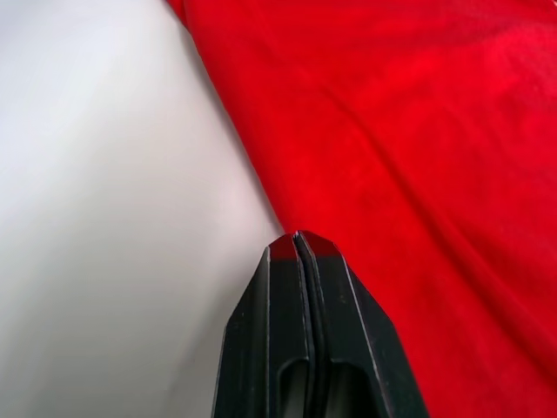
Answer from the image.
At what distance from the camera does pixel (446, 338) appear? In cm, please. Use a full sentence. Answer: The distance from the camera to pixel (446, 338) is 10.4 cm.
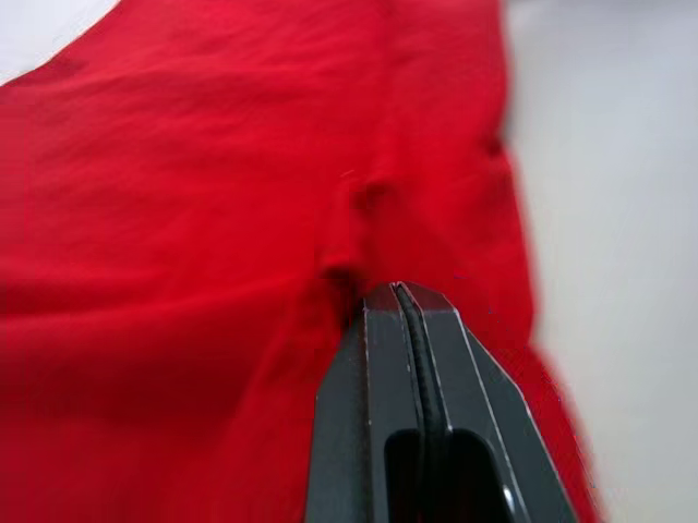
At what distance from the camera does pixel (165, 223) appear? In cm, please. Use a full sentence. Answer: The distance from the camera to pixel (165, 223) is 15.0 cm.
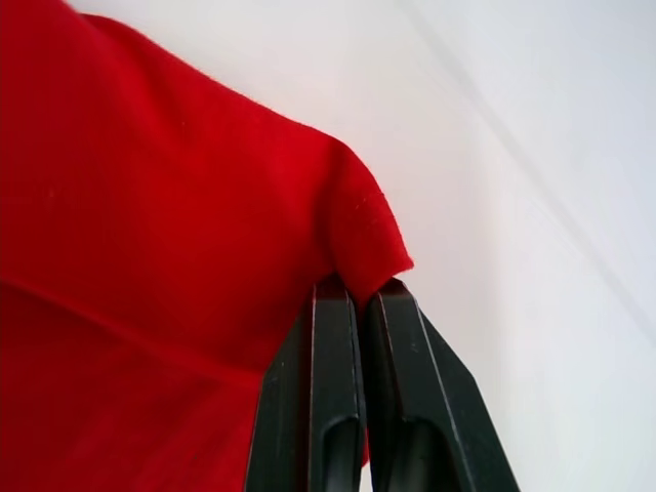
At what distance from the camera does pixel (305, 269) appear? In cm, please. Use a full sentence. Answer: The distance from the camera to pixel (305, 269) is 9.1 cm.
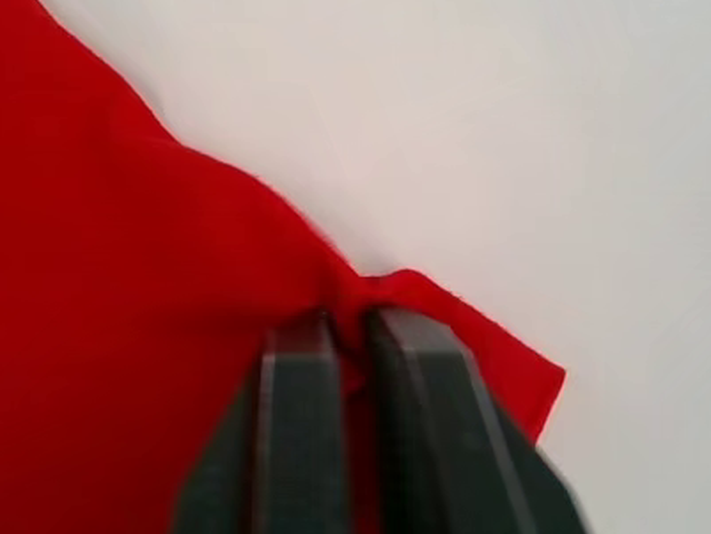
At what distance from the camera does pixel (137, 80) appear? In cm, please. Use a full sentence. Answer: The distance from the camera to pixel (137, 80) is 10.8 cm.
